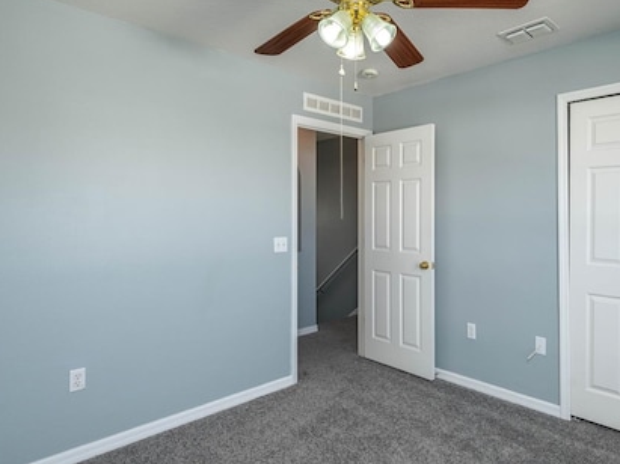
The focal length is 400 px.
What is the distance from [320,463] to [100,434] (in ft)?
4.12

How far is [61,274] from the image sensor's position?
239cm

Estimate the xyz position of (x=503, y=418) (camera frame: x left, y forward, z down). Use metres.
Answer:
(-1.27, 2.46, 1.22)

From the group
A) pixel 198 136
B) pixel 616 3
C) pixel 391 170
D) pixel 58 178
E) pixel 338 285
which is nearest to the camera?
pixel 616 3

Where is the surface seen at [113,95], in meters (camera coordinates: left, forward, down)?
(1.08, 2.52, -0.78)

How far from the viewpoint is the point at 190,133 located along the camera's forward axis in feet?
9.12

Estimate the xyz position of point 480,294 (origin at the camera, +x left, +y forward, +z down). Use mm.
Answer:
(-1304, 2869, 475)

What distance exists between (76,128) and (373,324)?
8.46 ft

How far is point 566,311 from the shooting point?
238cm

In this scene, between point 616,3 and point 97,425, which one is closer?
point 616,3

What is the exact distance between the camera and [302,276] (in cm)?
472

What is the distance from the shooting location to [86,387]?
97.1 inches

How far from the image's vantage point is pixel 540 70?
2.48m

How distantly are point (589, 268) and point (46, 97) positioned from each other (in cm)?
324

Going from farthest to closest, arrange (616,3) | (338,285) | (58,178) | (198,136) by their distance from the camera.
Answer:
(338,285) > (198,136) > (58,178) > (616,3)

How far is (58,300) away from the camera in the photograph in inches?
93.8

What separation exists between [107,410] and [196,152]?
5.28 feet

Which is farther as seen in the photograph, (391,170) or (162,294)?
(391,170)

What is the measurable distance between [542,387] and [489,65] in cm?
232

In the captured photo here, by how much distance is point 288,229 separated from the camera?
126 inches

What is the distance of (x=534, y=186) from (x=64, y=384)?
9.95ft

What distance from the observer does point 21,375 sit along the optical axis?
2.31 m

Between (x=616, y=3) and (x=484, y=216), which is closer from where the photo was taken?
(x=616, y=3)
